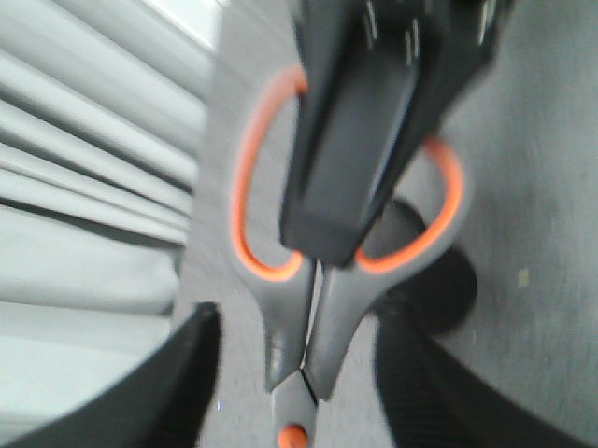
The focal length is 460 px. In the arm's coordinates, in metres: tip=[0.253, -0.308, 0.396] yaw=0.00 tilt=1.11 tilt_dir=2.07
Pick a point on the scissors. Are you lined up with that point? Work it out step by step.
Scissors: at (302, 364)
Spot straight below the gripper: (586, 431)
Gap right in the image ≈ -0.030 m
Gap up in the image ≈ 0.004 m
Image right, in the arm's axes = (cos(yaw), sin(yaw)) = (cos(0.00), sin(0.00)) = (1.000, 0.000)
Image up, in the arm's axes = (-sin(yaw), cos(yaw)) = (0.000, 1.000)
Move = gap right × image right + gap up × image up = -0.030 × (1.000, 0.000) + 0.004 × (0.000, 1.000) = (-0.030, 0.004) m
Target = tip + move = (0.253, -0.308) + (-0.030, 0.004) = (0.223, -0.304) m
Distance to move = √((-0.030)² + 0.004²) = 0.030 m
Lined up (within 0.02 m)? 0.030 ≥ 0.02, so no
